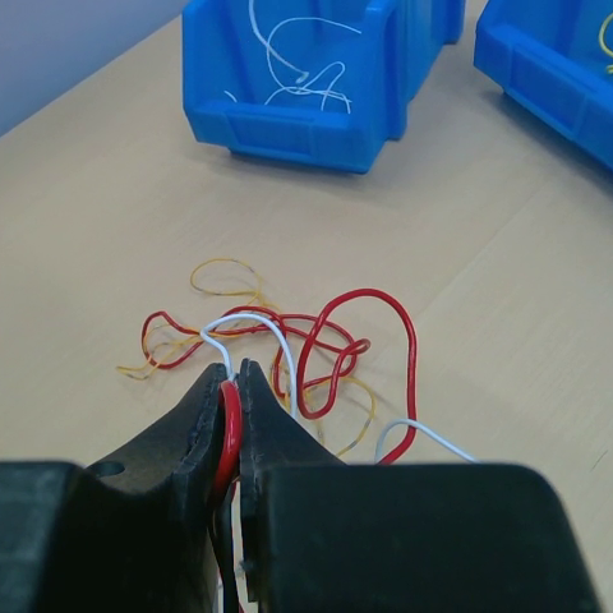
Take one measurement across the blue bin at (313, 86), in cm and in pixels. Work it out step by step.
True size ≈ 18.4 cm
Edge pixels: (184, 86), (419, 86)
Size in the image = 419 - 184 = 235 px
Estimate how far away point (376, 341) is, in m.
0.290
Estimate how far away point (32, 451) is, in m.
0.307
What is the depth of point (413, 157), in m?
0.369
